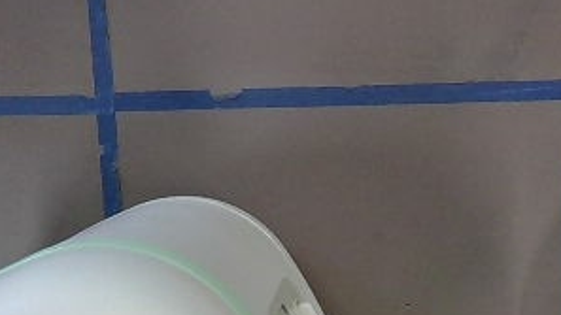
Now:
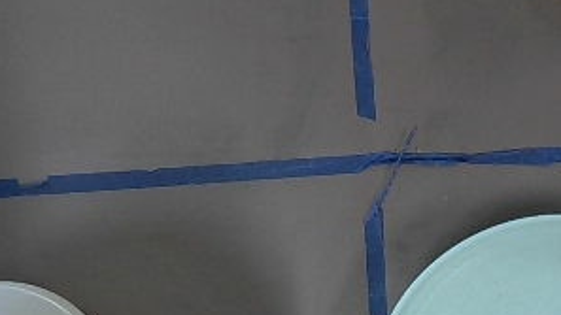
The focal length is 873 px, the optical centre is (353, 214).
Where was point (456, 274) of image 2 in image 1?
out of view
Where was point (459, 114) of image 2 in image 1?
out of view
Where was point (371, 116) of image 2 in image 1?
out of view
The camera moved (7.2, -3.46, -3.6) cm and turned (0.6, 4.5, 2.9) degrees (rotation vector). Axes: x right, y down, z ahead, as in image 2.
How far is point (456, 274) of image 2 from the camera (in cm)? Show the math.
In image 1: out of view, so can't triangulate
Depth ≈ 46.7 cm
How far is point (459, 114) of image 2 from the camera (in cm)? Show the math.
In image 1: out of view, so can't triangulate
Depth ≈ 46.7 cm
